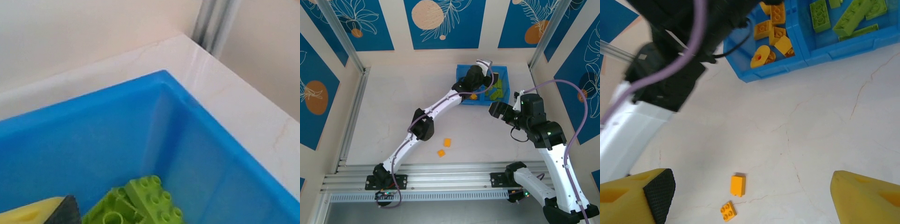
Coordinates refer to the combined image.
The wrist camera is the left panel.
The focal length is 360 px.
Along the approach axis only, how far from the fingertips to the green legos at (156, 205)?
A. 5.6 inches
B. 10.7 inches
A
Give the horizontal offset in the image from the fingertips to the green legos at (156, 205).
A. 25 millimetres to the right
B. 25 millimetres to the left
B
